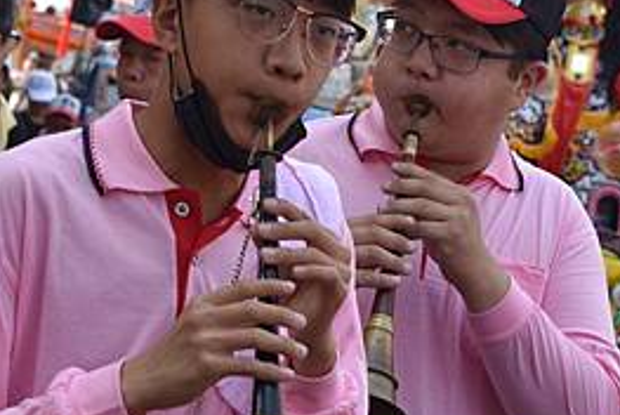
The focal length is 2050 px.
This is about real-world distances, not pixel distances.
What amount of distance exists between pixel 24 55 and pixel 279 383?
122 ft

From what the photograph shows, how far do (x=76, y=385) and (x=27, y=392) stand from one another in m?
0.17

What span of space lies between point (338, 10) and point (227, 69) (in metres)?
0.20

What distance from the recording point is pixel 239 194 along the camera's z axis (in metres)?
2.83

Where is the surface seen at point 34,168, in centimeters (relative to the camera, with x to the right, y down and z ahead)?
(-36, -5, 271)

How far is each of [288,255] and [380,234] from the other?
109cm

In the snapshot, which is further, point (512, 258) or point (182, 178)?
point (512, 258)

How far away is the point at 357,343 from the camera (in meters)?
3.02

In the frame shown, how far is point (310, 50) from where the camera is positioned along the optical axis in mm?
2796

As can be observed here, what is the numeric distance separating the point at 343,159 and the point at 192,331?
5.65ft

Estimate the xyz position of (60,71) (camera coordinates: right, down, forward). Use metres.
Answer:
(-3.84, -2.09, 31.89)

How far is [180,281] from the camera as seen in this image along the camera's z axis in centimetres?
272

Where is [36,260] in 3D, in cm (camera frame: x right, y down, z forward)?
(-35, 7, 267)

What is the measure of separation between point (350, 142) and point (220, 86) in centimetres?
145

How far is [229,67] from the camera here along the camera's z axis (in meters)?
2.75

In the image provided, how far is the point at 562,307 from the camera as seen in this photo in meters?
4.07

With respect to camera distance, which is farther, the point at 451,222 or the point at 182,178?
the point at 451,222

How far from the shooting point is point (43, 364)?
105 inches

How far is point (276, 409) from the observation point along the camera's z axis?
2.61 metres

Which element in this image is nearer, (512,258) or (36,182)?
(36,182)

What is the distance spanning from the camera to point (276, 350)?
97.3 inches
